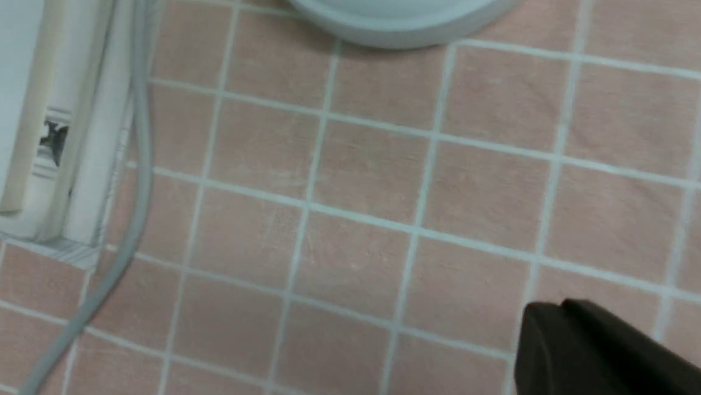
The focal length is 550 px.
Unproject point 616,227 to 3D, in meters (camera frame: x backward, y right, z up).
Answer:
(-0.215, 0.104, -0.012)

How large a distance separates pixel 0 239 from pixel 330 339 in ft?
0.550

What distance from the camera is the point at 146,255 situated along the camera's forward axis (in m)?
0.254

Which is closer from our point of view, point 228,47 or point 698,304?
point 698,304

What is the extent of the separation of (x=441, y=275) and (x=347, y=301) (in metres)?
0.041

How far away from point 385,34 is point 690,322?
0.160 metres

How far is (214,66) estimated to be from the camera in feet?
0.821

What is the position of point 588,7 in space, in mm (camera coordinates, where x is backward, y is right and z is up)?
(-220, 95, 75)

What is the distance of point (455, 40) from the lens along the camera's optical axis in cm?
22.9

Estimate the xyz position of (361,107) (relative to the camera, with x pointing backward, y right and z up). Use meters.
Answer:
(-0.237, 0.005, 0.039)

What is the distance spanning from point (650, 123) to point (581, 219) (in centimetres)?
4.5

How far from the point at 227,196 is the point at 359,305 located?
7.6cm

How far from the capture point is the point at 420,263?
230 mm

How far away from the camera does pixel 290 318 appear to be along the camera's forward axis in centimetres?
24.1

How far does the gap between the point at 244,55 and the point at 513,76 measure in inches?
4.59

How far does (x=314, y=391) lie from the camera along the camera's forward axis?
0.238 meters

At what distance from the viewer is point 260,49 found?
24.6 centimetres

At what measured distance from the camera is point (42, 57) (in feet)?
0.757

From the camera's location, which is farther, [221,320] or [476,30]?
[221,320]

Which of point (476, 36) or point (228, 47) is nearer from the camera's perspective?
point (476, 36)

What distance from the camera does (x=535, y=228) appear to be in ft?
0.727
